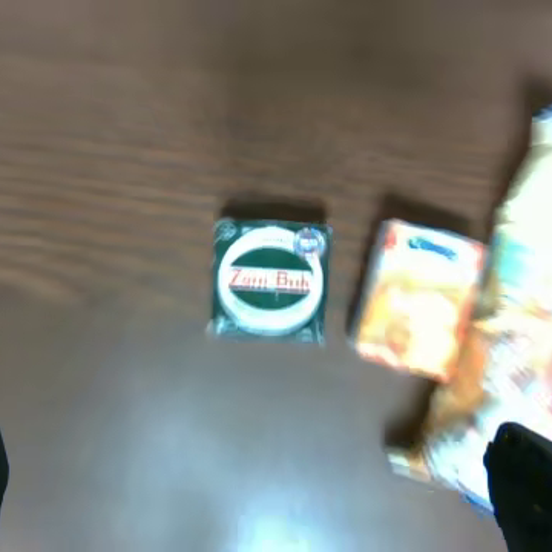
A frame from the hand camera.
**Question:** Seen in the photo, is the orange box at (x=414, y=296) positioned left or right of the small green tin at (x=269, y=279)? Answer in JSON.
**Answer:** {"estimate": "right"}

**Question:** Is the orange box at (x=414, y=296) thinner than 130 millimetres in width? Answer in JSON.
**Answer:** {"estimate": true}

